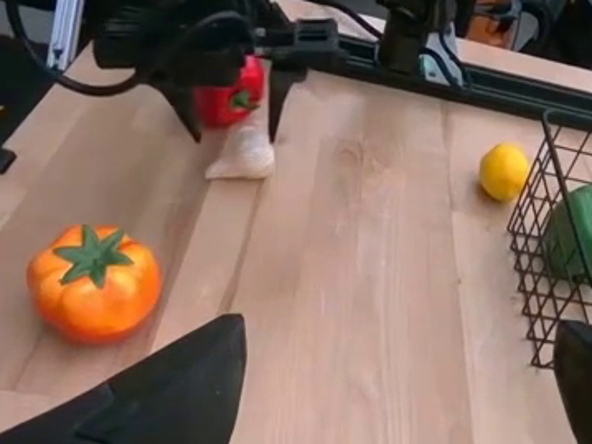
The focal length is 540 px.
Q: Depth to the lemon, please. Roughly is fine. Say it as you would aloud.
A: fifty-five centimetres
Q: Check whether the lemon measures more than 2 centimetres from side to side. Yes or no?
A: yes
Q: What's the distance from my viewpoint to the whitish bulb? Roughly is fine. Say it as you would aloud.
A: fifty centimetres
